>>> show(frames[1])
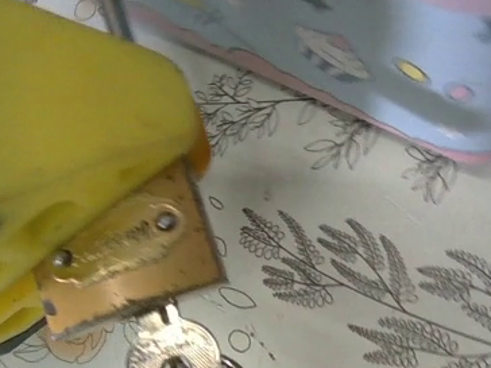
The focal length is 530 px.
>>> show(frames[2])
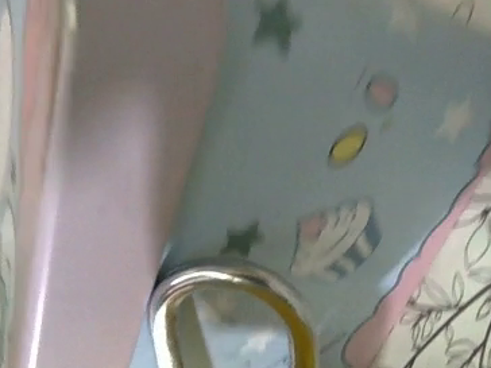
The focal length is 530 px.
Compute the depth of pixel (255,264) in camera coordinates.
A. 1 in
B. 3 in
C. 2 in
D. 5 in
B
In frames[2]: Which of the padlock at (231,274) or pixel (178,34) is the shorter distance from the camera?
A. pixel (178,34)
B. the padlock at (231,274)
A
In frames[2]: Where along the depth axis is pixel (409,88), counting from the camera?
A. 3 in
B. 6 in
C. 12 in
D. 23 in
A
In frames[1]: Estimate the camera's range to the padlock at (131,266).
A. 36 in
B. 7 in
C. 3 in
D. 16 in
C
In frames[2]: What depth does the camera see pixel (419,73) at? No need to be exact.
3 in
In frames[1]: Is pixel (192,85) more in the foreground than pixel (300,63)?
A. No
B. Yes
A
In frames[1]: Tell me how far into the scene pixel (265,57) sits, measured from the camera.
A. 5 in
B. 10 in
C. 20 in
A
